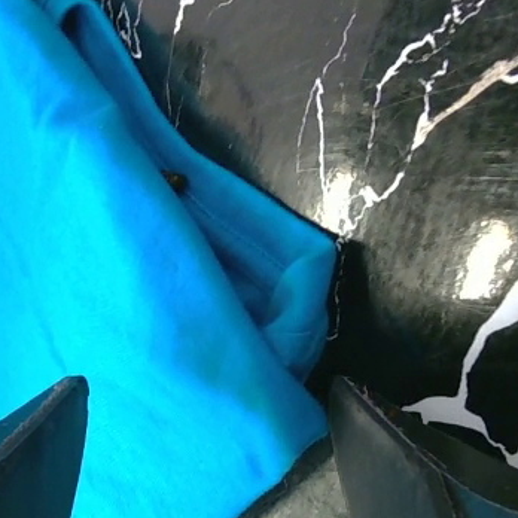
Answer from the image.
Q1. fingers to the blue cloth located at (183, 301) how far
No need to be exact.
A1. 1 in

